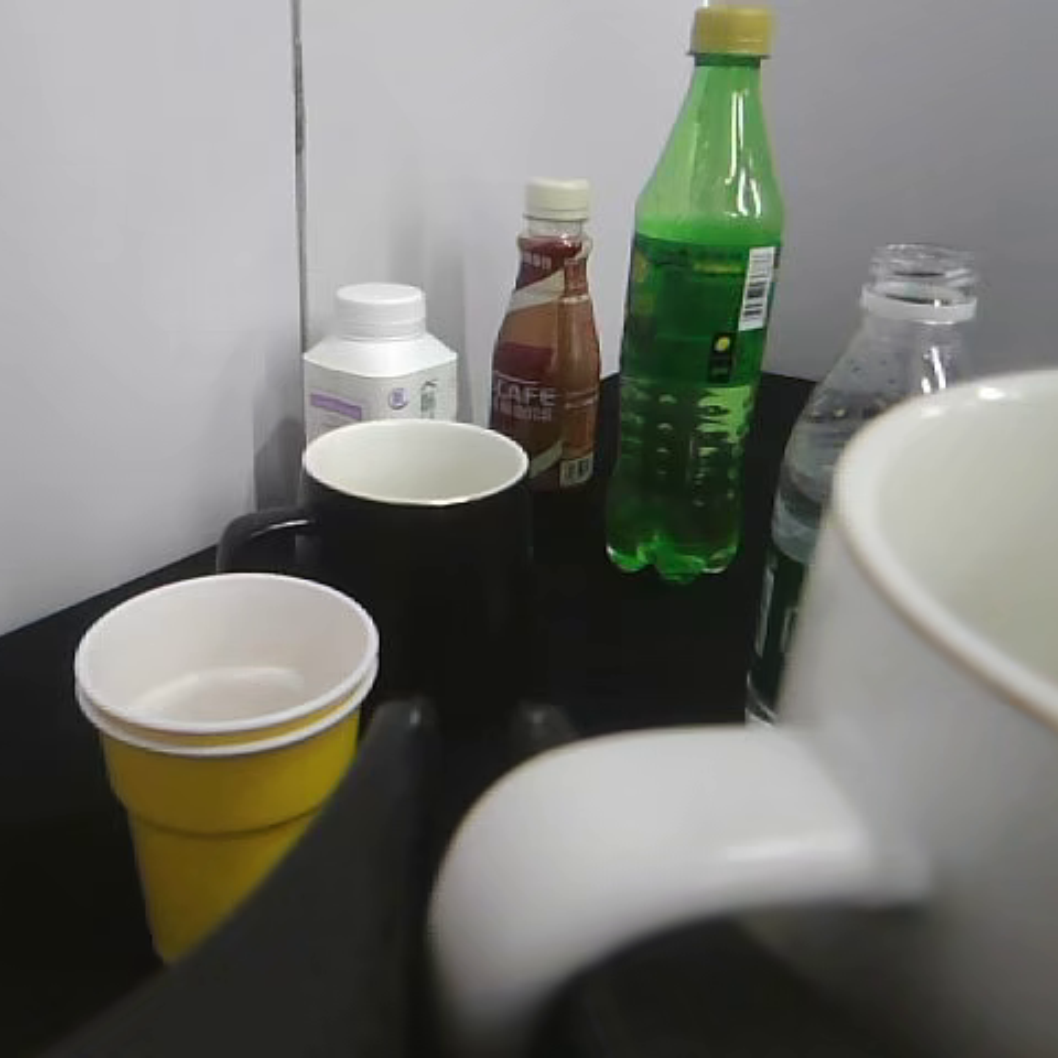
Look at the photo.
**If the robot turns its camera a little to the right, does the dark green label at pixel (697, 298) move toward the middle of the view?
Options: yes | no**
yes

**If the dark green label at pixel (697, 298) is to end up where the white jar at pixel (380, 369) is now, must it go left or right in the camera view?
Options: right | left**
left

**If someone pokes the left side of the white jar at pixel (380, 369) from the camera's perspective, does it slide closer or farther with respect to the bright green soda bottle at pixel (706, 241)?
Options: farther | closer**
closer

**Suppose the image is mirrored so that its left and right trade places. Is the bright green soda bottle at pixel (706, 241) then on the right or left side?
Options: left | right**
left

